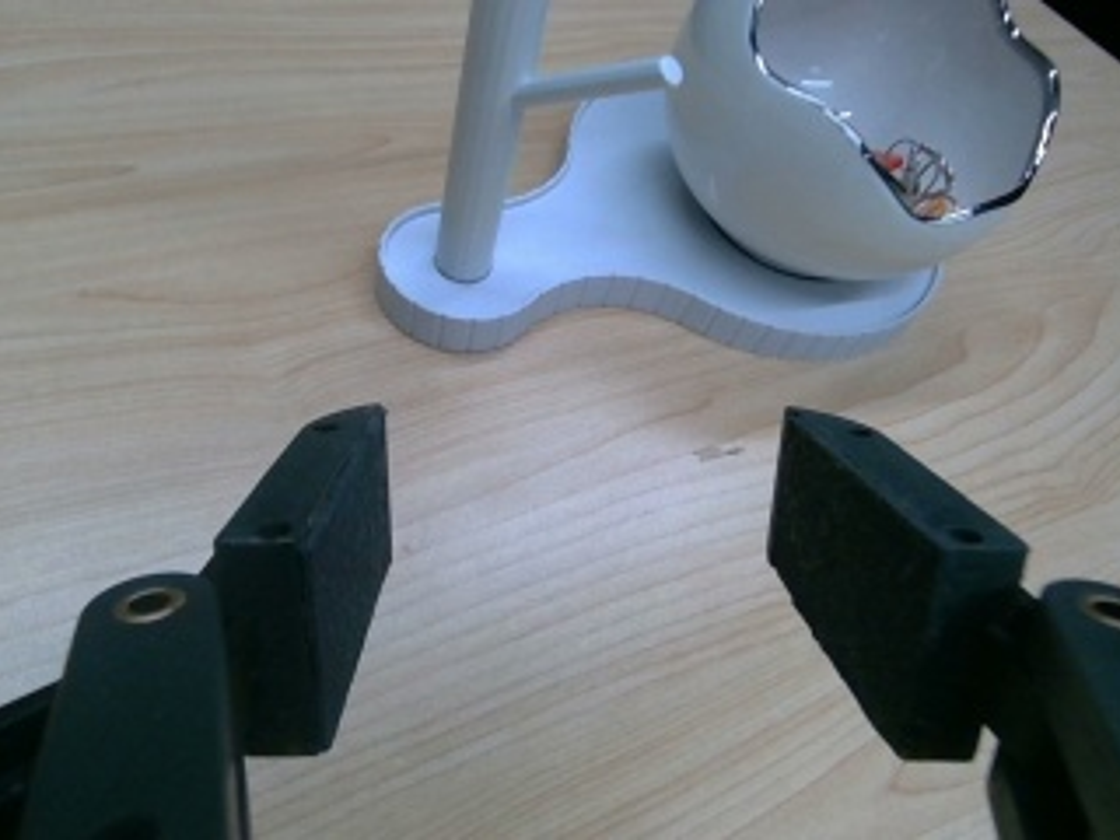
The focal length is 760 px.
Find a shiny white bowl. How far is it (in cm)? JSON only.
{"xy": [824, 78], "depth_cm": 31.4}
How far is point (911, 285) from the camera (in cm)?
31.0
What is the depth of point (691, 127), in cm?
25.9
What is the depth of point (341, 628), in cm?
8.1
